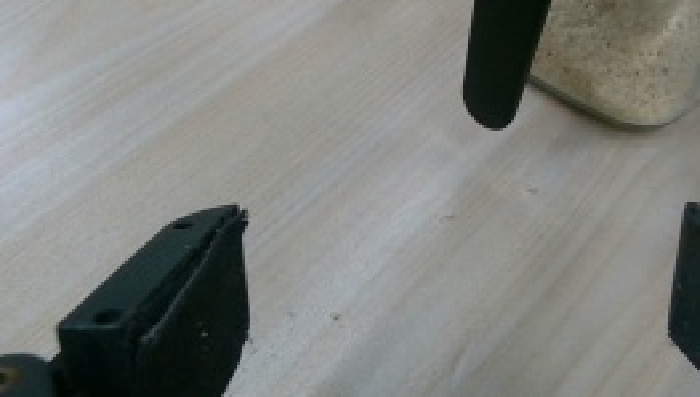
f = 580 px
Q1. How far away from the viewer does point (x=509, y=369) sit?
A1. 12.7 centimeters

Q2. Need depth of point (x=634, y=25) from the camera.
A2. 13.6 centimeters

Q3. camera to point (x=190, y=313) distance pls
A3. 7.8 centimeters

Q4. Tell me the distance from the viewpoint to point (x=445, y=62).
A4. 18.3 centimeters

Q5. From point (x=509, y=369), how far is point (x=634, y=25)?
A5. 8.9 centimeters

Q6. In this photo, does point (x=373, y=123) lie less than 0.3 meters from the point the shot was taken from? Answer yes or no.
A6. Yes

